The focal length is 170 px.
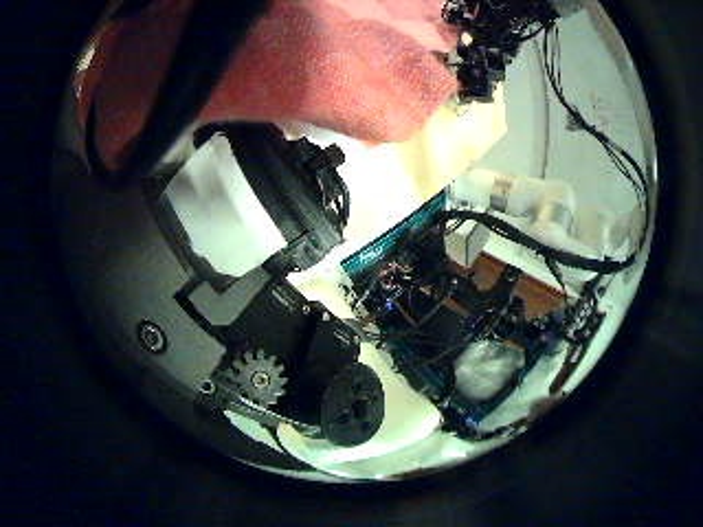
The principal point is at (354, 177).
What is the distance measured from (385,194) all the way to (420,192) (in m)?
0.09

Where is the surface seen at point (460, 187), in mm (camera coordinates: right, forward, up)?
(277, 389, -25)

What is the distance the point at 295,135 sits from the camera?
183mm

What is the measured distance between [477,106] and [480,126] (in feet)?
0.18

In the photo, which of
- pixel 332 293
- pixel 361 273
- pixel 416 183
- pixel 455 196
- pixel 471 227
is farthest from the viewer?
pixel 471 227

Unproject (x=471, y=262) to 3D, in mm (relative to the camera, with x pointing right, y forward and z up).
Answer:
(961, 1087, -693)

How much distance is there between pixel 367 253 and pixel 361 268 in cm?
4.4

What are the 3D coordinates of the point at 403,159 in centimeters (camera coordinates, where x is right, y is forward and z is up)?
(8.0, 26.4, 3.1)

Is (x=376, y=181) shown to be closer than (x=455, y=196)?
Yes

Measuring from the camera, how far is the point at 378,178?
0.25 m

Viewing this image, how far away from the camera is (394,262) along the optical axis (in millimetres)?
389

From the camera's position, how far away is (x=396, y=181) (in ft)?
0.88

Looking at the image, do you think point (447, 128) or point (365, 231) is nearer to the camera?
point (365, 231)

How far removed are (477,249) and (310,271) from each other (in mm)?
1430

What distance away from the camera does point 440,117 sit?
286mm

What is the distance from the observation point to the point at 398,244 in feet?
1.25

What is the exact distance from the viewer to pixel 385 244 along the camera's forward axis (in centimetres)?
35.9

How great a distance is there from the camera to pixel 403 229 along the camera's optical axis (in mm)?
372

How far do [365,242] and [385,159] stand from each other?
14.2cm

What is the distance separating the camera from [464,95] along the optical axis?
251 millimetres

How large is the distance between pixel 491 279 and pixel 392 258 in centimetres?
136.4

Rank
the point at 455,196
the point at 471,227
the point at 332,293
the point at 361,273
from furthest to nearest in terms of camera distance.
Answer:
the point at 471,227, the point at 455,196, the point at 361,273, the point at 332,293
